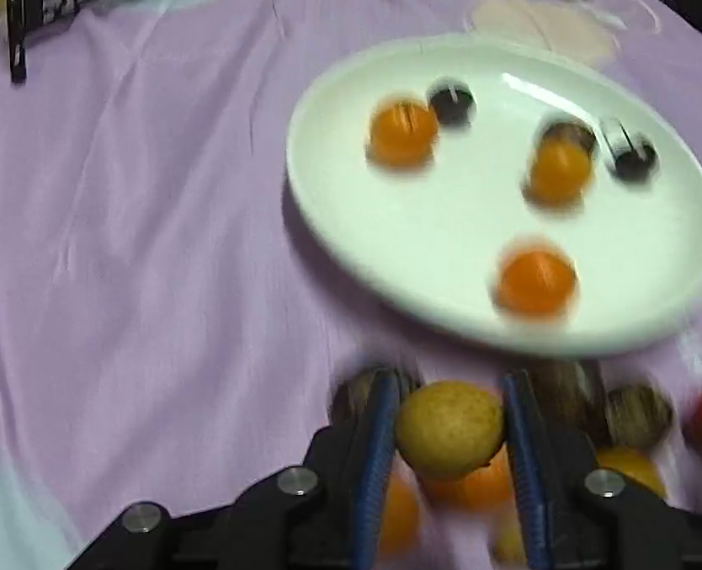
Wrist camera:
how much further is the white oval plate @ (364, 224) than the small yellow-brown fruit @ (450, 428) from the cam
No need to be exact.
163 millimeters
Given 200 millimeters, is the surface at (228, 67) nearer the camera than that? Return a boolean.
false
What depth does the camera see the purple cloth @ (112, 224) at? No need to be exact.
276 millimeters
